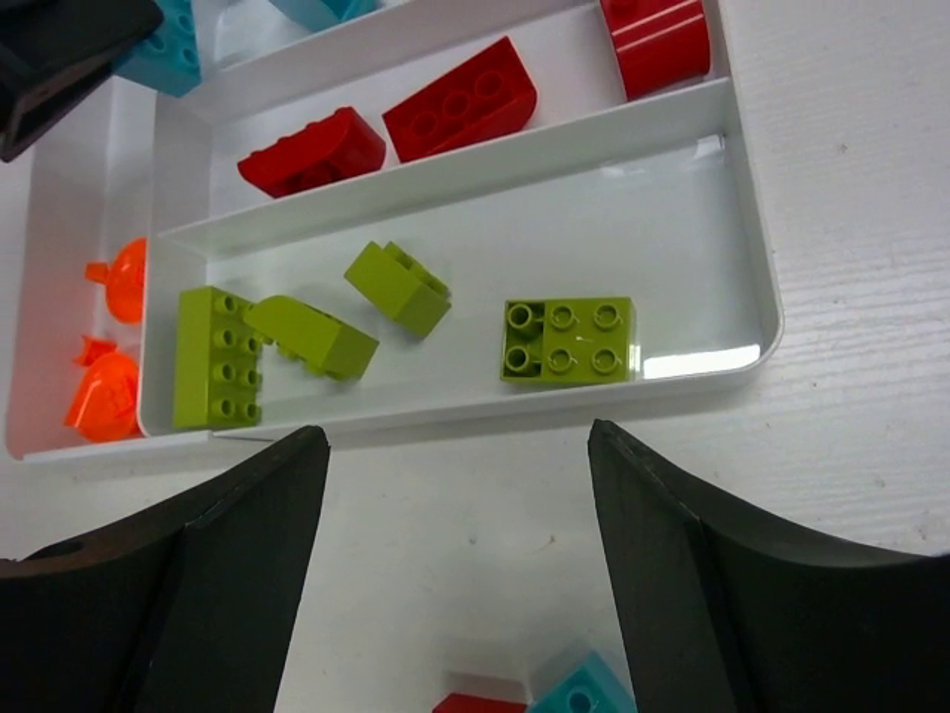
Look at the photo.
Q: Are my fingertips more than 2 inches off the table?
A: yes
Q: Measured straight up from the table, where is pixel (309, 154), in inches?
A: around 1.4 inches
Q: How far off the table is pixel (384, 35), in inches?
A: around 0.9 inches
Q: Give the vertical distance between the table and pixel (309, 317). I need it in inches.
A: around 1.4 inches
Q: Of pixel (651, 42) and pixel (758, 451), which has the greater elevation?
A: pixel (651, 42)
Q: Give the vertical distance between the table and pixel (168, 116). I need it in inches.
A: around 1.3 inches
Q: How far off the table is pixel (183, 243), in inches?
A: around 1.0 inches
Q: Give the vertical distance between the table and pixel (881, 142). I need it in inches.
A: around 0.0 inches
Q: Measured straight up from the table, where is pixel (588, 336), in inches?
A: around 0.9 inches
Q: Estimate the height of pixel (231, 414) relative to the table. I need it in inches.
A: around 1.0 inches
